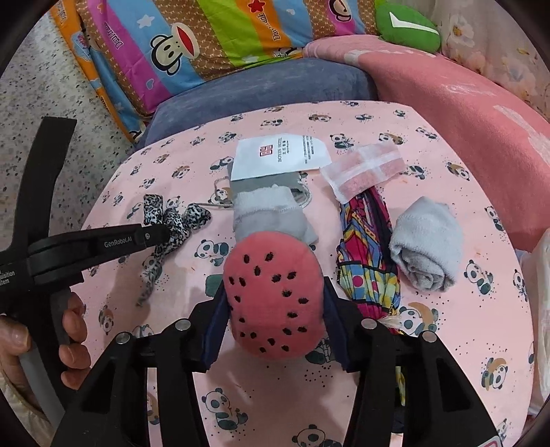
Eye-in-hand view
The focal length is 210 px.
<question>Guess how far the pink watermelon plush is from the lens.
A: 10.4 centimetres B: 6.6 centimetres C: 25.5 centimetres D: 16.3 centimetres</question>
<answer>A: 10.4 centimetres</answer>
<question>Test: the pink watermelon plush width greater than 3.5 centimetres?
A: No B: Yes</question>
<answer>B: Yes</answer>
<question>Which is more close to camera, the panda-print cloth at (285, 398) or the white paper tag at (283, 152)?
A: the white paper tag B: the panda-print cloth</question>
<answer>B: the panda-print cloth</answer>
